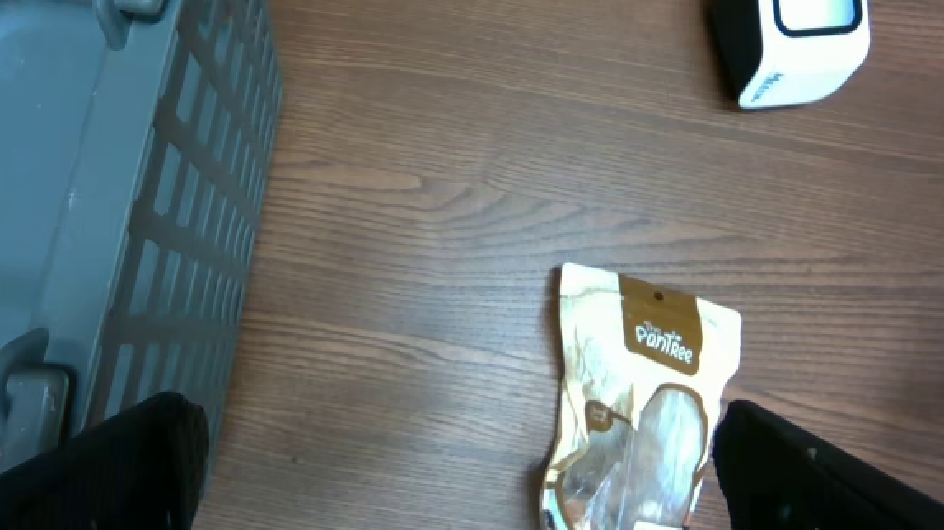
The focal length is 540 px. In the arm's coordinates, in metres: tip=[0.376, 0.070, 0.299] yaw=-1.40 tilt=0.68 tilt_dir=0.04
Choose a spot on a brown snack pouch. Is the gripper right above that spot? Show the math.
Brown snack pouch: pixel (653, 339)
Spot straight below the gripper: (411, 370)
Gap right in the image ≈ 0.166 m
Gap up in the image ≈ 0.022 m
Image right, in the arm's axes = (cos(yaw), sin(yaw)) = (cos(-1.40), sin(-1.40)) = (0.170, -0.985)
Image up, in the arm's axes = (-sin(yaw), cos(yaw)) = (0.985, 0.170)
Move = gap right * image right + gap up * image up = 0.166 * (0.170, -0.985) + 0.022 * (0.985, 0.170) = (0.050, -0.160) m
New position = tip + move = (0.376, 0.070) + (0.050, -0.160) = (0.426, -0.090) m
Length of the move = sqrt(0.050^2 + (-0.160)^2) = 0.168 m
Lined up (within 0.02 m)? 0.168 >= 0.02, so no
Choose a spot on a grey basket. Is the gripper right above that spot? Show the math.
Grey basket: pixel (126, 119)
Spot straight below the gripper: (411, 370)
Gap right in the image ≈ -0.091 m
Gap up in the image ≈ 0.079 m
Image right, in the arm's axes = (cos(yaw), sin(yaw)) = (cos(-1.40), sin(-1.40)) = (0.170, -0.985)
Image up, in the arm's axes = (-sin(yaw), cos(yaw)) = (0.985, 0.170)
Move = gap right * image right + gap up * image up = -0.091 * (0.170, -0.985) + 0.079 * (0.985, 0.170) = (0.062, 0.103) m
New position = tip + move = (0.376, 0.070) + (0.062, 0.103) = (0.438, 0.173) m
Length of the move = sqrt(0.062^2 + 0.103^2) = 0.120 m
Lined up (within 0.02 m)? 0.120 >= 0.02, so no
